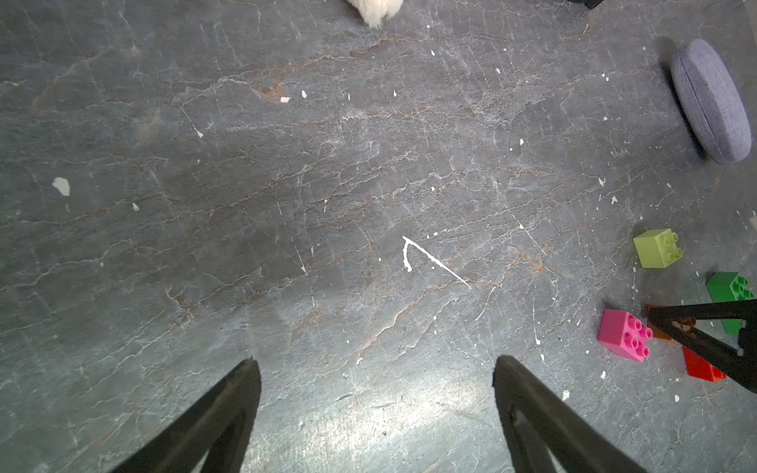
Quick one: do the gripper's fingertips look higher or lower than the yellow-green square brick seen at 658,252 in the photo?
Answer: Lower.
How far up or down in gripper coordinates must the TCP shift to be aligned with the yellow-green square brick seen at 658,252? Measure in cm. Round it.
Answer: Down: 6cm.
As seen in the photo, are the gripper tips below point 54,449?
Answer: No.
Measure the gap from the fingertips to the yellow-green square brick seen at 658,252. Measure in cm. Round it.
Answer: 34cm.
